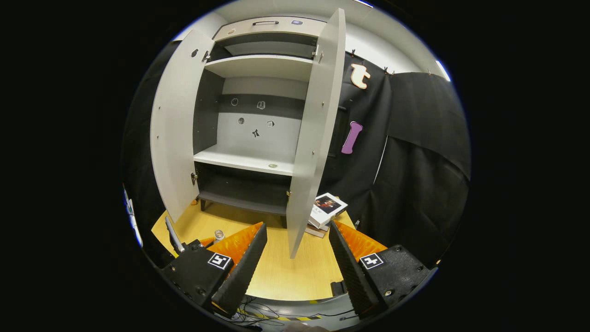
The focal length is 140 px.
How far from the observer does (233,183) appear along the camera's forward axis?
0.675 m

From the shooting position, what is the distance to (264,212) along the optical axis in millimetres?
535

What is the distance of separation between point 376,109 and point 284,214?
119.7cm

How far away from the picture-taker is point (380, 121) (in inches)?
37.73

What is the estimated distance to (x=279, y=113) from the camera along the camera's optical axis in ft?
1.993

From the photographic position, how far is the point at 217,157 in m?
0.511

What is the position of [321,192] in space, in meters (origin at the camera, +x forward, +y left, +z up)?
(1.204, -0.224, -0.157)

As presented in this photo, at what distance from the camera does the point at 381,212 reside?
101.5cm

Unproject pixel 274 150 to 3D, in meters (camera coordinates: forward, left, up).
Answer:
(0.694, 0.108, 0.155)

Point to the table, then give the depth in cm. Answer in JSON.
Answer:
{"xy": [286, 272], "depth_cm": 39.6}

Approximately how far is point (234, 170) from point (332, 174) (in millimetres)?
764

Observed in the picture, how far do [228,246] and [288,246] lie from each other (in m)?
0.506

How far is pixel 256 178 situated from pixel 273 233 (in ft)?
1.142

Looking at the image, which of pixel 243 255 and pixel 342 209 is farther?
pixel 342 209

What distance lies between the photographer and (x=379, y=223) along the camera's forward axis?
101.1 centimetres

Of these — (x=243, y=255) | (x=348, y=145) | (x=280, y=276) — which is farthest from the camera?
(x=348, y=145)

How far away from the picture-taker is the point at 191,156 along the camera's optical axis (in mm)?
462
